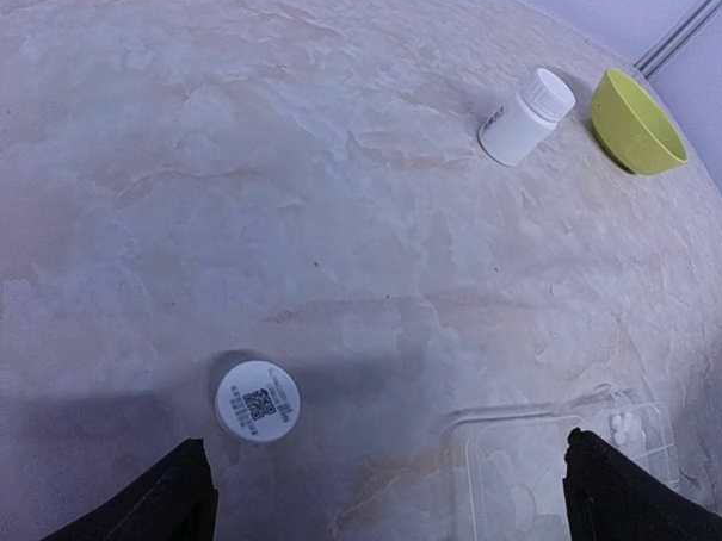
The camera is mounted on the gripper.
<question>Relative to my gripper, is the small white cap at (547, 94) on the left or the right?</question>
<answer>Should be right.</answer>
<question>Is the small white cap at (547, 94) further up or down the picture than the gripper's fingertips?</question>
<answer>The small white cap at (547, 94) is further up in the picture.</answer>
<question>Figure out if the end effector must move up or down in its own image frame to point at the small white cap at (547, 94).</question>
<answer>Should be up.</answer>
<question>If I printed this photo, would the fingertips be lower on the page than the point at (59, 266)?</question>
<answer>Yes.</answer>
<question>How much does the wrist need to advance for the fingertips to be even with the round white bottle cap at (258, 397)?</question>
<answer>I'd say 2.5 centimeters.</answer>
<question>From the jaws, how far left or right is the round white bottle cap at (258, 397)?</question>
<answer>My estimate is 3.8 centimeters to the left.</answer>
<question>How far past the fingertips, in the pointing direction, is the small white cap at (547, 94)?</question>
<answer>Roughly 15.9 centimeters ahead of the tips.</answer>
